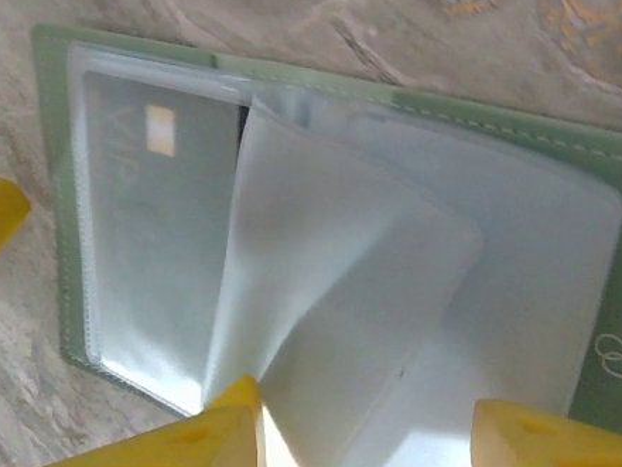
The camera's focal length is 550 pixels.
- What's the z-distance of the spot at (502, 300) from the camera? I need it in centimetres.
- 10.0cm
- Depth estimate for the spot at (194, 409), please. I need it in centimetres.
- 15.6cm
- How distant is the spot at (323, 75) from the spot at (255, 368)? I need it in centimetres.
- 6.9cm
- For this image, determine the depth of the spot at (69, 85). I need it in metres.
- 0.158m
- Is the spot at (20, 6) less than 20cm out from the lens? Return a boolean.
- True
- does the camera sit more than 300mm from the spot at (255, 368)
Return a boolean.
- False
